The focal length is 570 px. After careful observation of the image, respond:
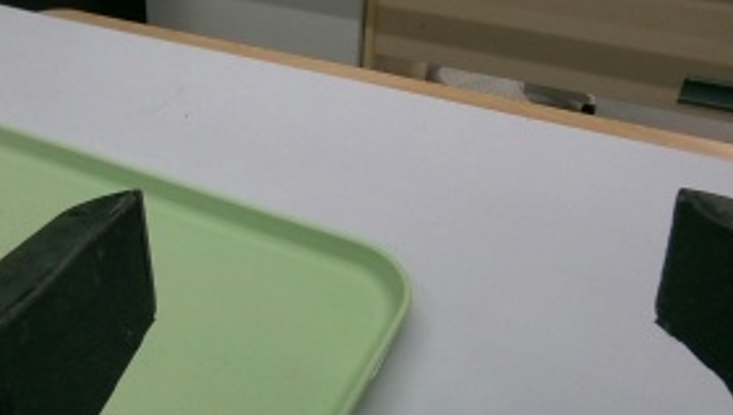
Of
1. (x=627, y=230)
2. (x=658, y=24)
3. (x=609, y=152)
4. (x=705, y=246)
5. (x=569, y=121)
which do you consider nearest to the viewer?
(x=705, y=246)

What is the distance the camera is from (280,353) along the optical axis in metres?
0.204

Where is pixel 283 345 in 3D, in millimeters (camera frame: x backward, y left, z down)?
(-208, 30, 50)

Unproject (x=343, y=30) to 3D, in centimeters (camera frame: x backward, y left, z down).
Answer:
(-148.5, 6.3, -47.3)

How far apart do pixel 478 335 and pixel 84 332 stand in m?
0.175

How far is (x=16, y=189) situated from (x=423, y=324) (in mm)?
214

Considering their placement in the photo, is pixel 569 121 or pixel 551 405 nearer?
pixel 551 405

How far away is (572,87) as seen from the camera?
4.389 ft

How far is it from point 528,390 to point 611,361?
0.128ft

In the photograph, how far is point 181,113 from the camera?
382mm

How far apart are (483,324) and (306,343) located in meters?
0.071

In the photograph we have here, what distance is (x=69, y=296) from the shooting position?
67mm

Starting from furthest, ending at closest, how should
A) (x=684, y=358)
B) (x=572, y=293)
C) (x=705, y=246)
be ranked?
(x=572, y=293)
(x=684, y=358)
(x=705, y=246)

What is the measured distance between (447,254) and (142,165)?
17.7 cm

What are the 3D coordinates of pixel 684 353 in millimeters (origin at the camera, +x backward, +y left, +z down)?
(-224, -123, 57)

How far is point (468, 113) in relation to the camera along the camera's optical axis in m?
0.421

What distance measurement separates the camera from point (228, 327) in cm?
21.3

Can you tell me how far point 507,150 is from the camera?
373 millimetres

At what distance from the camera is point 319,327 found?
21.7 cm

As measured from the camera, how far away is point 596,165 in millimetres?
363

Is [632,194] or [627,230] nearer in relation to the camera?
[627,230]

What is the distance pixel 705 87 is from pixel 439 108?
3.482ft

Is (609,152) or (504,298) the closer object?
(504,298)
